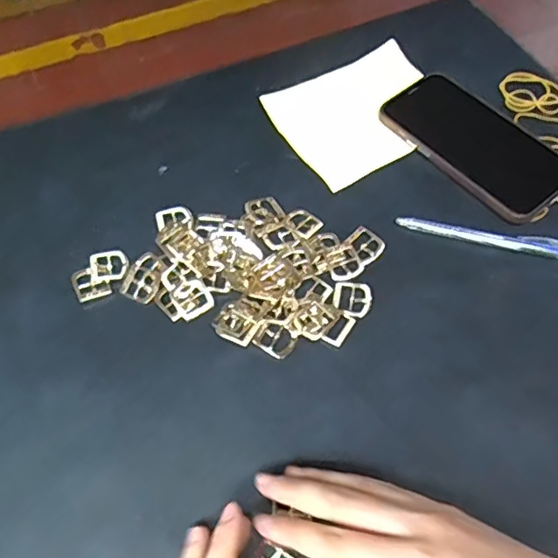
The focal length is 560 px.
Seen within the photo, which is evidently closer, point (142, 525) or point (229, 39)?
point (142, 525)

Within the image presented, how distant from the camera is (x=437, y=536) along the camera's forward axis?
27.8 cm

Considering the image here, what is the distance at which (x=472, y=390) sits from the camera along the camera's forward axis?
37.0 cm

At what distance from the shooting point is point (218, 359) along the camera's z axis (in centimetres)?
38.4

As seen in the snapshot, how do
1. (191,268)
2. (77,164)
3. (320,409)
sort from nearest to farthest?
(320,409) < (191,268) < (77,164)

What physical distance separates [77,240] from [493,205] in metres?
0.324

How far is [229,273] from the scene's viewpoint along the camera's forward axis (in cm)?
41.1

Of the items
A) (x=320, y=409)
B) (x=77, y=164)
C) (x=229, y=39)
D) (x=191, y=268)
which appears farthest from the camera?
(x=229, y=39)

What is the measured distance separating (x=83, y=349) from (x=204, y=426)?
0.100 metres

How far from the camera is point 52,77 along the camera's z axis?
61.48 inches

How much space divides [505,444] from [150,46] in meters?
1.657

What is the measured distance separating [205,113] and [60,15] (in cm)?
157.1

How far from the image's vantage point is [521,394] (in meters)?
0.369

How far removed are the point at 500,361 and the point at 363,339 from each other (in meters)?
0.092

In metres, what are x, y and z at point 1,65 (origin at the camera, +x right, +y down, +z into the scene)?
(-0.757, -0.583, 1.539)

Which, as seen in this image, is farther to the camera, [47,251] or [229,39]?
[229,39]

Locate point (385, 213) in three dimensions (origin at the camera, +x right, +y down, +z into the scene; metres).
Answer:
(0.083, -0.051, 0.441)

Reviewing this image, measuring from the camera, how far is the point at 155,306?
1.319 feet

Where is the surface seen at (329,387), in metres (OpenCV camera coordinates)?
(0.033, 0.072, 0.375)

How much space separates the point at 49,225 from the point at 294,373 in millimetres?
225

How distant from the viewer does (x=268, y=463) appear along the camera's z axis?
1.168ft

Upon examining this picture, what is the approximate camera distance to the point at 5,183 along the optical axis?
45.7cm

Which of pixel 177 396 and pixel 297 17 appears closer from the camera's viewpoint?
pixel 177 396
